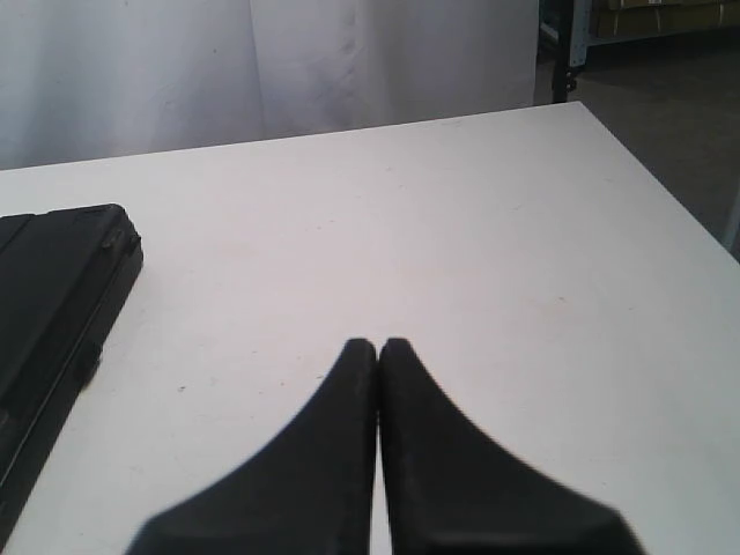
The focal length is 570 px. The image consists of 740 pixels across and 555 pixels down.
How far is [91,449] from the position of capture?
13.03 inches

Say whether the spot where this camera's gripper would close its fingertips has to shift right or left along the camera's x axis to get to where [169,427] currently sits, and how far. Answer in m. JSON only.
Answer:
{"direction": "left", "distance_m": 0.119}

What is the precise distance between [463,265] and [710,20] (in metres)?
2.859

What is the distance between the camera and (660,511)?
0.879 feet

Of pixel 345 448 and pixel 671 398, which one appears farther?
pixel 671 398

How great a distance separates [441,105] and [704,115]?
1.826 meters

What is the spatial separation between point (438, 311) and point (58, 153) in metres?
0.686

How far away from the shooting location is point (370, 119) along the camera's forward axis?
2.658 ft

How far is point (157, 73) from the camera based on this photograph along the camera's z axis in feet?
2.552

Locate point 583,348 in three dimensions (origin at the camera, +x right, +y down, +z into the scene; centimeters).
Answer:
(13.3, 5.9, 35.5)

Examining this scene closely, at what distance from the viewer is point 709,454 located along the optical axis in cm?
28.9

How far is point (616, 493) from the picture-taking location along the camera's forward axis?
0.910 feet

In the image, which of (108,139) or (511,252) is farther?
(108,139)

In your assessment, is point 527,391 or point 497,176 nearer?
point 527,391

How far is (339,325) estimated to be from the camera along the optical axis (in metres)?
0.395

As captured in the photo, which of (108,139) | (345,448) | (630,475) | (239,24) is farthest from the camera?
(108,139)

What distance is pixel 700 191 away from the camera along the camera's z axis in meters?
1.769

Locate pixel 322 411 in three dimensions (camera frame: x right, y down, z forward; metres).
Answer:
(-0.007, 0.024, 0.086)

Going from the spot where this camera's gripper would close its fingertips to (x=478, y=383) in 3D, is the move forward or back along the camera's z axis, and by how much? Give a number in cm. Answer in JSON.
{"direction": "forward", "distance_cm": 22.0}

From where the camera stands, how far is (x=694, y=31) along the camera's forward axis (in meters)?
2.839

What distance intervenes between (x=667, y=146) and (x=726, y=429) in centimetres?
198.2

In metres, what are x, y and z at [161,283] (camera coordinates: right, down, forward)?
(-0.165, 0.024, 0.456)

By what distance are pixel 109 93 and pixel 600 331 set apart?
713 mm

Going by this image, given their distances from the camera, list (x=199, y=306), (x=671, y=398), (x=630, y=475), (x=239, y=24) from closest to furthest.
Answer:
1. (x=630, y=475)
2. (x=671, y=398)
3. (x=199, y=306)
4. (x=239, y=24)

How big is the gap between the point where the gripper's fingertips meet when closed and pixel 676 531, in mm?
217

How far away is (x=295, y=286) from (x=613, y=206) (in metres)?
0.272

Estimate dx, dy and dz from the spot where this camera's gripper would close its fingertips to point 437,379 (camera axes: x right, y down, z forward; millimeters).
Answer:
(40, 43, 226)
